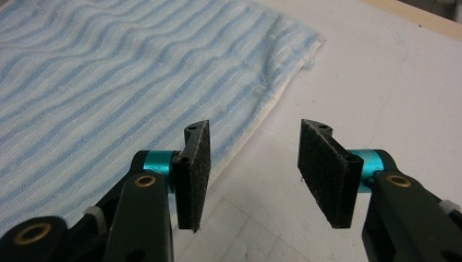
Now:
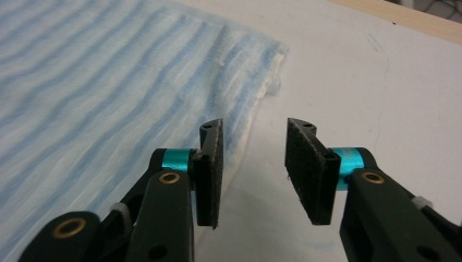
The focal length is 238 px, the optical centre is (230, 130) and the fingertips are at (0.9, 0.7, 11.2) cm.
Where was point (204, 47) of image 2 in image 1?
[263, 30]
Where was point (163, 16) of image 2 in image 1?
[235, 6]
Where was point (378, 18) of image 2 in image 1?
[406, 20]
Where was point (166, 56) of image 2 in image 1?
[236, 33]
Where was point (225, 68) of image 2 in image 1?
[276, 42]
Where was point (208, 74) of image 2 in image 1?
[265, 48]
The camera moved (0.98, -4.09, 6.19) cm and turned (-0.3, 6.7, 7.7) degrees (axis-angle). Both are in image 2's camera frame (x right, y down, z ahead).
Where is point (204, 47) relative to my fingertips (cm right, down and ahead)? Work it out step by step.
In image 1: (263, 30)
Lens distortion: small
Corrected for the turn = (263, 30) rotated by (0.3, -6.7, -7.7) degrees = (221, 27)
Parallax in y = 27 - 47 = -20 px
Pixels from centre = 27 - 130 = -103 px
Depth = (focal length * move down - pixels from centre * move ahead) / parallax = (238 * (-4.09) - (-103) * 6.19) / (-20) = (-973.42 - (-637.57)) / (-20) = -335.85 / (-20) = 16.8 cm
Right of the camera = (x - centre x) * depth / focal length = (204 - 230) * 16.8 / 238 = -1.8 cm
Down from the camera = (y - centre y) * depth / focal length = (47 - 130) * 16.8 / 238 = -5.9 cm
Offset = (right, down, depth) - fingertips = (-1.8, -5.9, 16.8) - (0.9, 0.7, 11.2) = (-2.7, -6.6, 5.6) cm
Between the fingers? no
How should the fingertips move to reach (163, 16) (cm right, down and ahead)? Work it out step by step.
In image 1: (235, 6)
Lens distortion: small
Corrected for the turn = (235, 6) rotated by (0.3, -6.7, -7.7) degrees = (190, 6)
Parallax in x = 190 - 163 = 27 px
Pixels from centre = 190 - 230 = -40 px
Depth = (focal length * move right - pixels from centre * move ahead) / parallax = (238 * 0.98 - (-40) * 6.19) / 27 = (233.24 - (-247.6)) / 27 = 480.84 / 27 = 17.8 cm
Right of the camera = (x - centre x) * depth / focal length = (163 - 230) * 17.8 / 238 = -5.0 cm
Down from the camera = (y - centre y) * depth / focal length = (16 - 130) * 17.8 / 238 = -8.5 cm
Offset = (right, down, depth) - fingertips = (-5.0, -8.5, 17.8) - (0.9, 0.7, 11.2) = (-5.9, -9.2, 6.6) cm
Between the fingers? no
